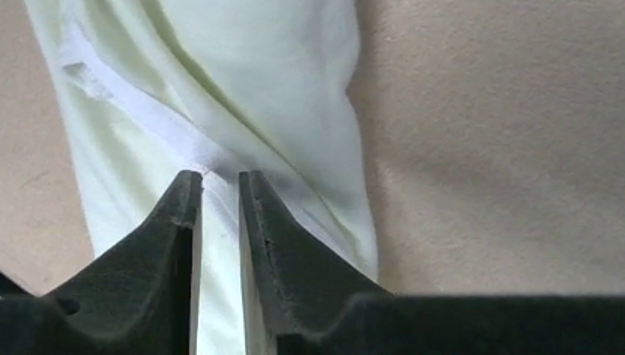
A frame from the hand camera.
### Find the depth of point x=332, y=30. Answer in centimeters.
13.6

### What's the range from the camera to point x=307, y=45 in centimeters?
13.8

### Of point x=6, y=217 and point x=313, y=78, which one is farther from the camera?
point x=6, y=217

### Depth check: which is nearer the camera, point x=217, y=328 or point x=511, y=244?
point x=511, y=244

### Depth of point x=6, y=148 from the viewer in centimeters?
20.9

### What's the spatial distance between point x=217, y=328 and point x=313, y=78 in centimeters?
10.0

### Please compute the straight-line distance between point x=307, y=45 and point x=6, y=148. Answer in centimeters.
12.5

